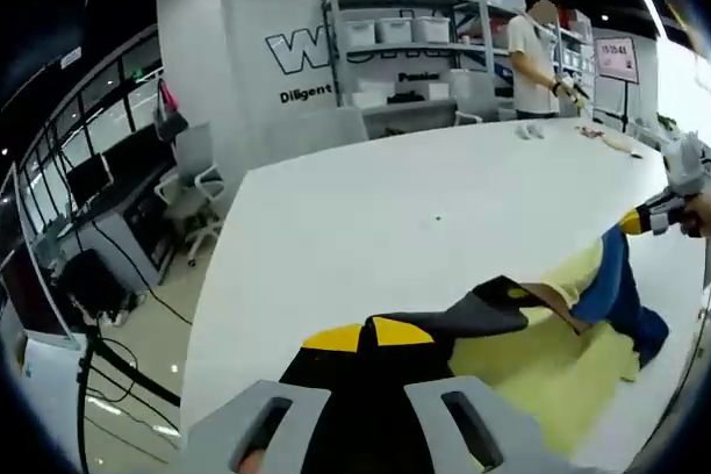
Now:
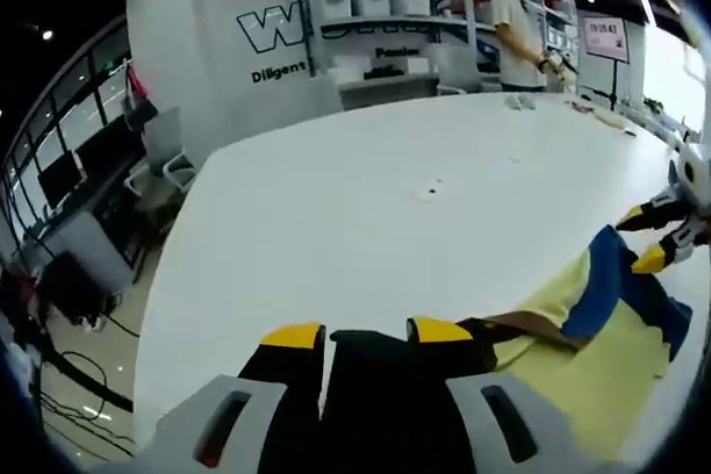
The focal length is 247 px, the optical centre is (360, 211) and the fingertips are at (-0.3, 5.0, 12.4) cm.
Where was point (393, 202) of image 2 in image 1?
[409, 225]
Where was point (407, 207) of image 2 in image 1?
[419, 229]
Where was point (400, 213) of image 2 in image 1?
[414, 234]
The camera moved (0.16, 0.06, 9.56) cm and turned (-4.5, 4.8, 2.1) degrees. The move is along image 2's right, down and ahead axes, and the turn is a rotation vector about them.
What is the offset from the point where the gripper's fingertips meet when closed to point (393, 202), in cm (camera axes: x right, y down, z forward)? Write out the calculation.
In image 1: (409, 225)
Lens distortion: small
Without the rotation = (409, 225) rotated by (4.5, -4.8, -2.1) degrees = (388, 204)
Parallax in x = 388 − 393 = -5 px, too small to triangulate
Depth ≈ 37.3 cm
Right of the camera = (x − centre x) × depth / focal length = (393 − 360) × 37.3 / 247 = 5.0 cm
Down from the camera = (y − centre y) × depth / focal length = (202 − 211) × 37.3 / 247 = -1.4 cm
Offset = (right, down, depth) − fingertips = (5.0, -1.4, 37.3) − (-0.3, 5.0, 12.4) = (5.3, -6.4, 24.9) cm
Between the fingers? no
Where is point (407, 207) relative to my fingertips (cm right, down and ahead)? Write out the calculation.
In image 1: (419, 229)
Lens distortion: too large to triangulate
Depth ≈ 35.8 cm
Right of the camera = (x − centre x) × depth / focal length = (407 − 360) × 35.8 / 247 = 6.8 cm
Down from the camera = (y − centre y) × depth / focal length = (207 − 211) × 35.8 / 247 = -0.6 cm
Offset = (right, down, depth) − fingertips = (6.8, -0.6, 35.8) − (-0.3, 5.0, 12.4) = (7.1, -5.6, 23.4) cm
Between the fingers? no
